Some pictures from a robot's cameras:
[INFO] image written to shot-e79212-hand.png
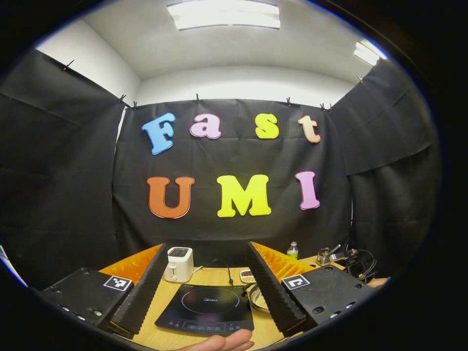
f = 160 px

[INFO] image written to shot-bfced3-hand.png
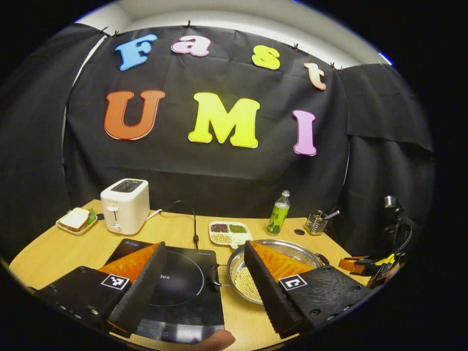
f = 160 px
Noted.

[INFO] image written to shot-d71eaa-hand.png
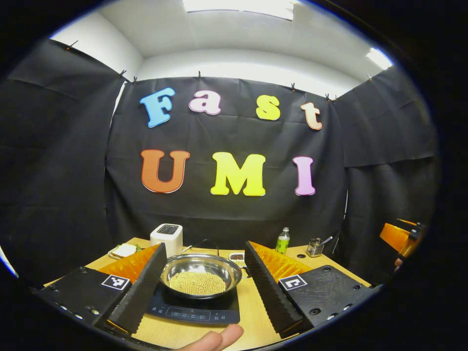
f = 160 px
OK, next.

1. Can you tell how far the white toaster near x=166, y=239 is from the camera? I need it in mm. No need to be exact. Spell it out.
Six hundred nine millimetres
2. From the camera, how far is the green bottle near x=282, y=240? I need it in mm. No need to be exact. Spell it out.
Seven hundred forty millimetres
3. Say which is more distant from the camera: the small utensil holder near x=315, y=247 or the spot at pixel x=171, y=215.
The spot at pixel x=171, y=215
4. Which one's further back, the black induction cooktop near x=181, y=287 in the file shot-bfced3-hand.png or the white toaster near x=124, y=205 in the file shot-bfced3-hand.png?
The white toaster
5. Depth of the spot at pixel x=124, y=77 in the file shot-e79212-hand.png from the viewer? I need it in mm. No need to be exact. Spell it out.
One thousand three hundred fifty-one millimetres
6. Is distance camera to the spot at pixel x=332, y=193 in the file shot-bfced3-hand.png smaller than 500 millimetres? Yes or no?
No
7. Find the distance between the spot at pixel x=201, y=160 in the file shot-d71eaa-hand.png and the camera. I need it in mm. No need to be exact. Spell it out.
Nine hundred seventy-three millimetres
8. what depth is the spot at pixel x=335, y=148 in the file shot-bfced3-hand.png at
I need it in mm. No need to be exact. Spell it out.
Eight hundred fifty-eight millimetres
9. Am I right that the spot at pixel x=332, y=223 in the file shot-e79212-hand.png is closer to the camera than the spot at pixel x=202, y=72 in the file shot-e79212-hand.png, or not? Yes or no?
Yes
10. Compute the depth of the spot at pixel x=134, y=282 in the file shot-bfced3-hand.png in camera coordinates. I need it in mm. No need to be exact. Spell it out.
Fifty-seven millimetres
